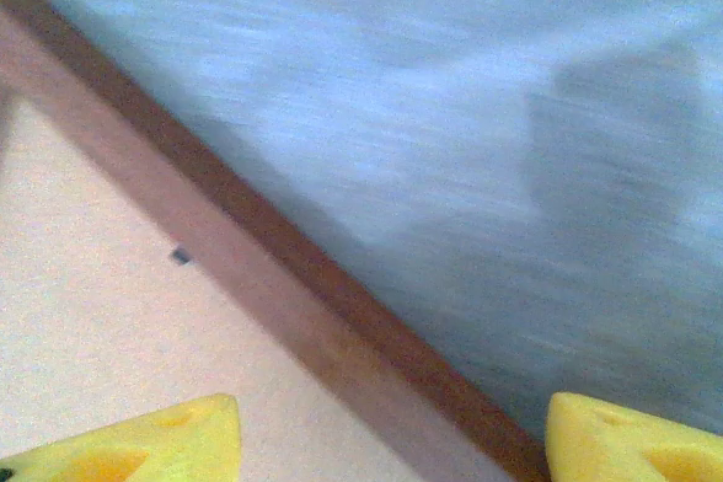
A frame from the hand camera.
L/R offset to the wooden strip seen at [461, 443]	1.2 cm to the right
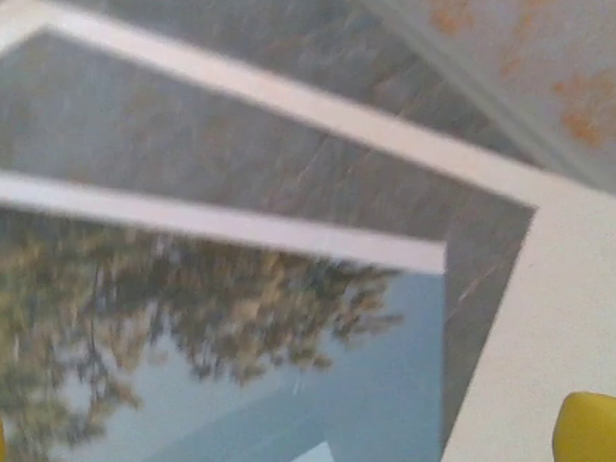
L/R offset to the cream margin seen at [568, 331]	10.8 cm to the right
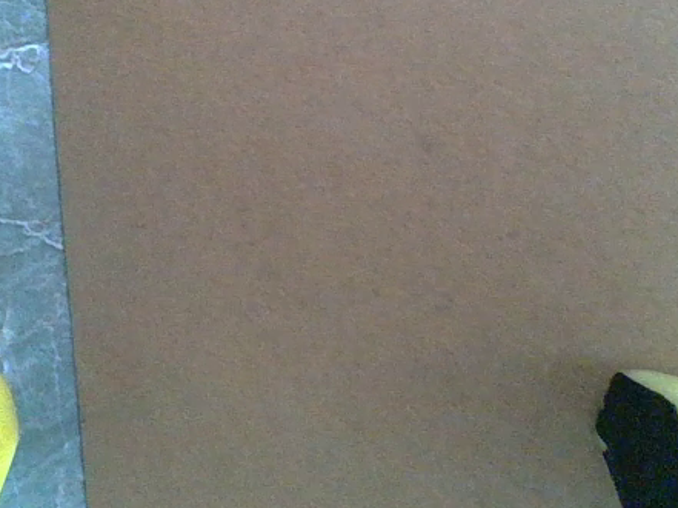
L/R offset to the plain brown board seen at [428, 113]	2.0 cm to the right
